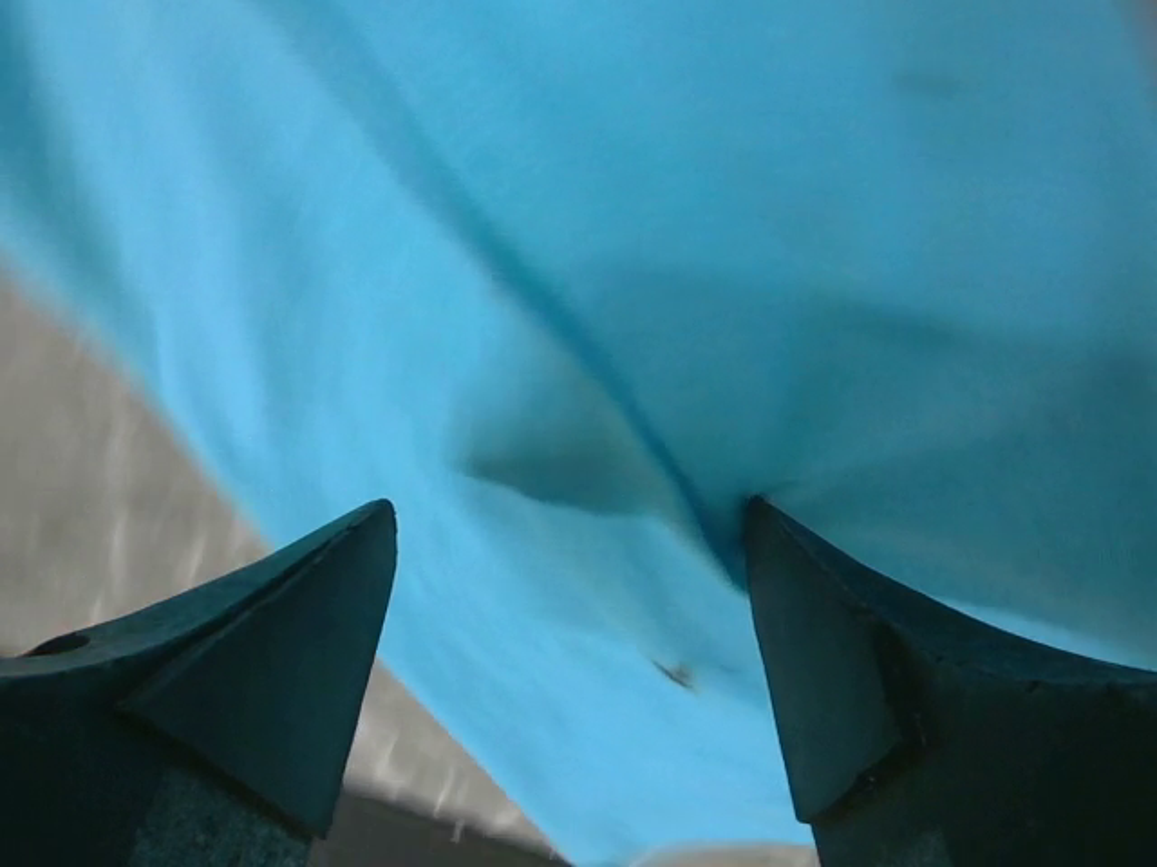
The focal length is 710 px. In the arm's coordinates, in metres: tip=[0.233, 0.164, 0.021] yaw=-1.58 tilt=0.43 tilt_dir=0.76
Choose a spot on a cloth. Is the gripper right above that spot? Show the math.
Cloth: pixel (561, 275)
Going straight down, the gripper lands at: (586, 483)
Offset right in the picture ≈ -0.004 m
Offset up in the picture ≈ 0.049 m
Picture right, in the arm's axes = (cos(yaw), sin(yaw)) = (cos(-1.58), sin(-1.58)) = (-0.009, -1.000)
Picture up, in the arm's axes = (-sin(yaw), cos(yaw)) = (1.000, -0.009)
Move = offset right × picture right + offset up × picture up = -0.004 × (-0.009, -1.000) + 0.049 × (1.000, -0.009) = (0.049, 0.004) m
Target = tip + move = (0.233, 0.164) + (0.049, 0.004) = (0.282, 0.168) m
Distance to move = √(0.049² + 0.004²) = 0.049 m
Lined up (within 0.02 m)? 0.049 ≥ 0.02, so no
